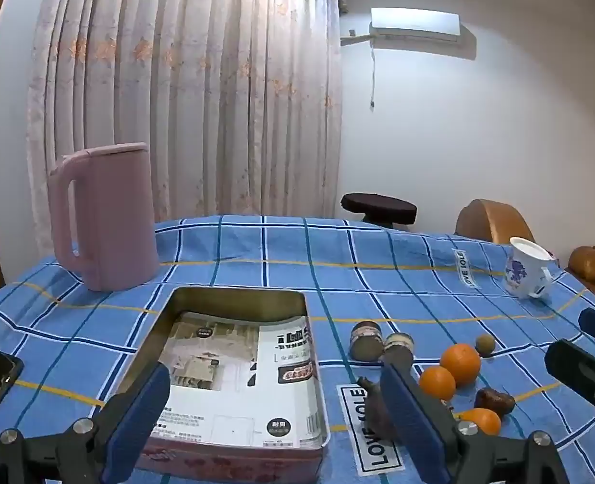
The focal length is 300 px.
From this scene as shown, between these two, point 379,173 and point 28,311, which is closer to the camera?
point 28,311

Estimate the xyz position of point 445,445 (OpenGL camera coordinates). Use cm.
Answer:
(4.1, -5.2, -5.8)

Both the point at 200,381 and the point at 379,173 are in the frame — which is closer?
the point at 200,381

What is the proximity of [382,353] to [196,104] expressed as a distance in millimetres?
1313

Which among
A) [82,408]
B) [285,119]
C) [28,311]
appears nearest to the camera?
[82,408]

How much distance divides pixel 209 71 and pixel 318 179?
55.07 inches

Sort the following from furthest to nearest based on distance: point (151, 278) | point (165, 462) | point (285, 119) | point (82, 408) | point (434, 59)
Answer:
point (434, 59), point (285, 119), point (151, 278), point (82, 408), point (165, 462)

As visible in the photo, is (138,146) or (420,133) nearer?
(138,146)

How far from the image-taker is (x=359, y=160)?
106.83 inches

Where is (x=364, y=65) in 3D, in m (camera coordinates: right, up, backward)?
(0.660, 1.697, -2.410)

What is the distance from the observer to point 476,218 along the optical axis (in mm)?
1582

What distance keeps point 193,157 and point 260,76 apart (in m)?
0.654

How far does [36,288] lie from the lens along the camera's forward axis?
12.14 inches

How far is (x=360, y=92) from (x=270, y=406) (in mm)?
2852

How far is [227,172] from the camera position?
1510 mm

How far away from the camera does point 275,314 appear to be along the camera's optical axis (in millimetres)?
336

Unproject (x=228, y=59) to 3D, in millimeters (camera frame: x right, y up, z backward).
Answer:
(-330, 966, -1298)

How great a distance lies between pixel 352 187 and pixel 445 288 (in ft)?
7.967

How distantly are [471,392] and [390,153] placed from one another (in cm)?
262.8

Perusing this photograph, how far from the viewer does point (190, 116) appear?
3.959ft

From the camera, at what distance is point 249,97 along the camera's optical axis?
1.484 meters

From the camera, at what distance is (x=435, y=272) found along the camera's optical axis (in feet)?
1.683

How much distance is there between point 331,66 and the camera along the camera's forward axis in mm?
2285
